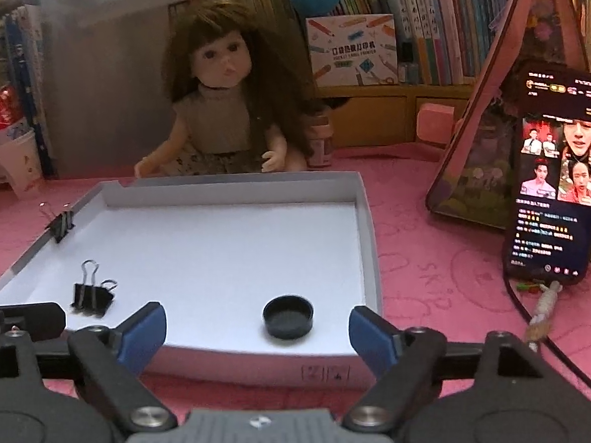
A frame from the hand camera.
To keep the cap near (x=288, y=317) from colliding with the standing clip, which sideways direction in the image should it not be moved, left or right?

Left.

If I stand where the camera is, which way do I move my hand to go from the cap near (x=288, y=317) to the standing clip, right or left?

Left.

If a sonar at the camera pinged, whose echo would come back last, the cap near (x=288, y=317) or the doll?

The doll.

